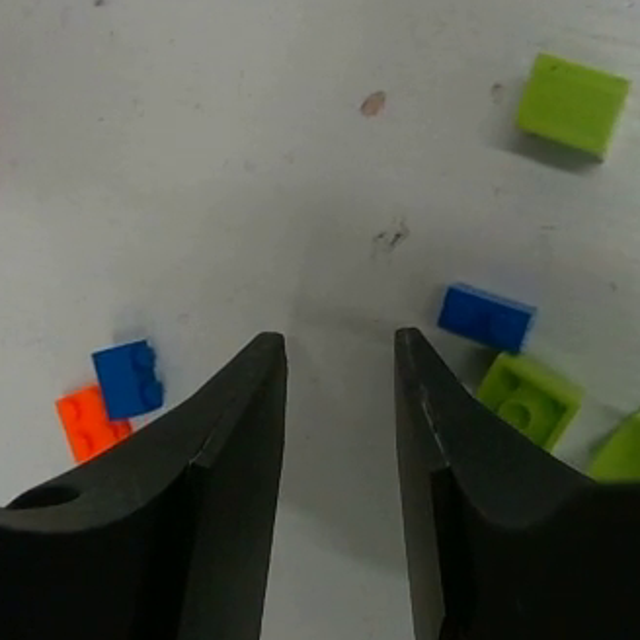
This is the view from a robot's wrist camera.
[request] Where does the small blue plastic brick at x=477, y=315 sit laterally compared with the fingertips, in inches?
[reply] Right by 1.0 inches
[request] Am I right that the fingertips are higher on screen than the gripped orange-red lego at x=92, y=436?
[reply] Yes
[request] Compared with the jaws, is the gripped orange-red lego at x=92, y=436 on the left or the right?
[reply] Left
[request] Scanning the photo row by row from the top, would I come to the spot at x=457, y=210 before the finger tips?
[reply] Yes
